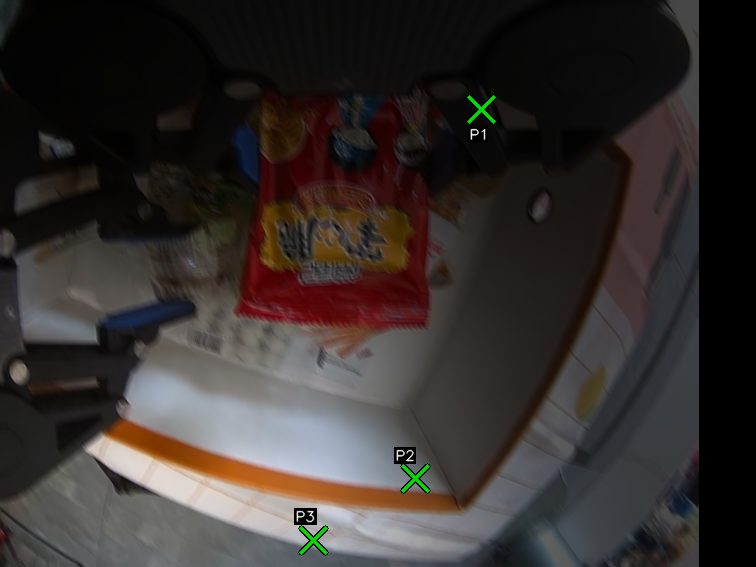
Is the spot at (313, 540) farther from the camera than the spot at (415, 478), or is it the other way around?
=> the spot at (313, 540)
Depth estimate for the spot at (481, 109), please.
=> approximately 6.5 centimeters
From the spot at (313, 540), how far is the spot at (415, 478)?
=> approximately 22.6 centimeters
